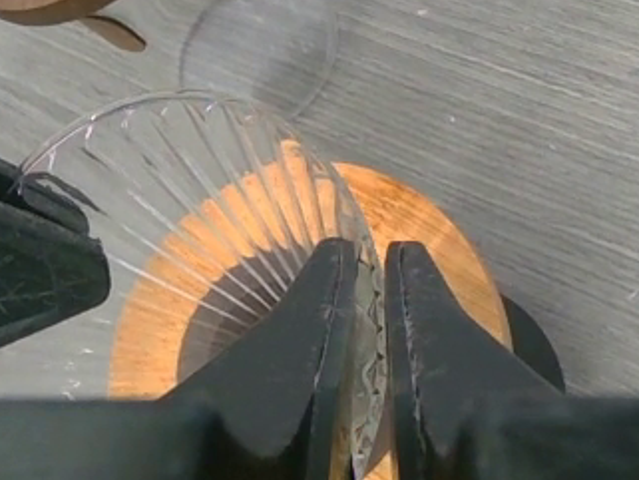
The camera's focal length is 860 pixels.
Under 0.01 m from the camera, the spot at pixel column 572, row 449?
No

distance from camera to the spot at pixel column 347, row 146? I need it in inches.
Around 14.1 in.

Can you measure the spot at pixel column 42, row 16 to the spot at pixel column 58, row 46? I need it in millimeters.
Roughly 165 mm.

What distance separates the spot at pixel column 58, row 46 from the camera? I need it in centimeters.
I'd estimate 42.8 cm.

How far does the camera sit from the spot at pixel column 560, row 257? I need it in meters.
Around 0.314 m.

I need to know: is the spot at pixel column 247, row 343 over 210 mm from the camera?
No

